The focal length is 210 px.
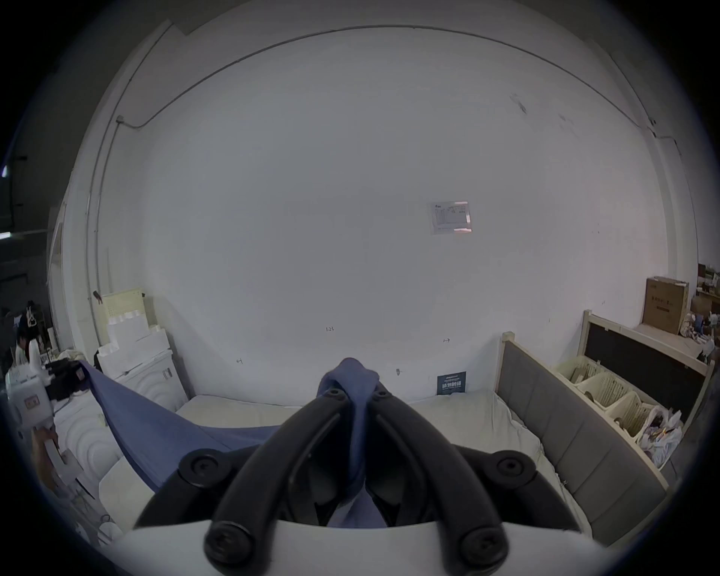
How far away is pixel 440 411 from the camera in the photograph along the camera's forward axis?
0.931 m

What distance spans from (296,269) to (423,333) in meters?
0.737

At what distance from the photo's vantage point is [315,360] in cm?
112.7

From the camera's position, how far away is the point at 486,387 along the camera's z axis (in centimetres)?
105.7

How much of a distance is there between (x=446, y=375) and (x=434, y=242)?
73.2 cm

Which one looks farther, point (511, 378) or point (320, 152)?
point (320, 152)

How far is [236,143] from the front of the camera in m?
0.987

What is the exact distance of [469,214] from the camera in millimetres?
962

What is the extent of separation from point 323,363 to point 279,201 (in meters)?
0.913

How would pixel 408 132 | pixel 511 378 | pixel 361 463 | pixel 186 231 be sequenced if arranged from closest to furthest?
pixel 361 463 < pixel 511 378 < pixel 408 132 < pixel 186 231

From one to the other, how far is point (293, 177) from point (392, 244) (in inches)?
24.95

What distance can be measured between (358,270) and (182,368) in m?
1.613

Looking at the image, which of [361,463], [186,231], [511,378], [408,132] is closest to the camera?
[361,463]

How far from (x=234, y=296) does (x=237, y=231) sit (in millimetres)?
377

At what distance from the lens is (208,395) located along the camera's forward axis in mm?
1140

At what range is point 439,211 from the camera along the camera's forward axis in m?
0.975

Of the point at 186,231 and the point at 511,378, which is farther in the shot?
the point at 186,231

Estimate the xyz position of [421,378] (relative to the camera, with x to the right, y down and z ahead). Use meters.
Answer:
(0.345, 0.507, 1.096)

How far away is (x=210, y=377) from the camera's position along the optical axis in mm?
1230

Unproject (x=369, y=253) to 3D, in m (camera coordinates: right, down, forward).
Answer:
(0.044, -0.172, 1.030)

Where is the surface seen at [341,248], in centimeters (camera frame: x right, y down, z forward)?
(-9.4, -19.6, 103.8)

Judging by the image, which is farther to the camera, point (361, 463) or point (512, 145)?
point (512, 145)

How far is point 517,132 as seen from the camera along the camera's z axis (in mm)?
841
